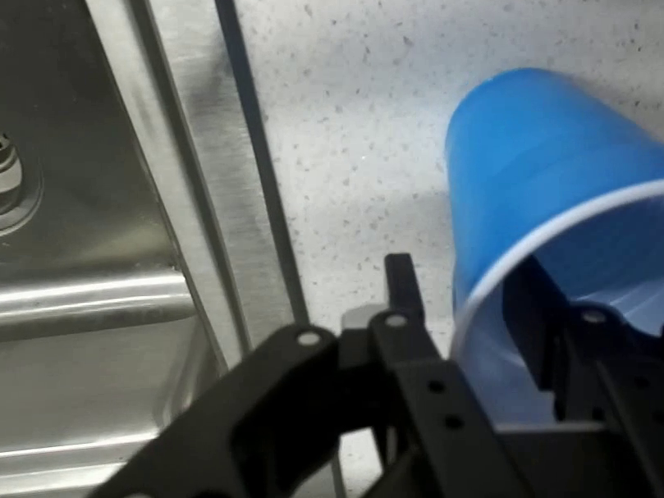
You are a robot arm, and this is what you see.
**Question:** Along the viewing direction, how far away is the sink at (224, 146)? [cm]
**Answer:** It's 23.8 cm away.

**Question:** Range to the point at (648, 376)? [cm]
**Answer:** Roughly 10.0 cm from the viewpoint.

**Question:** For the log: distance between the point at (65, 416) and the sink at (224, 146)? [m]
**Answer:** Looks like 0.211 m.

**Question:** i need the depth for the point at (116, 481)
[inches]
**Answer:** Estimated at 3.5 in.

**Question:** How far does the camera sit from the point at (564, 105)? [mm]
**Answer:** It's about 175 mm away.

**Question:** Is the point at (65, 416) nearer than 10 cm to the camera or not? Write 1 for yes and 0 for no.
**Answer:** 0

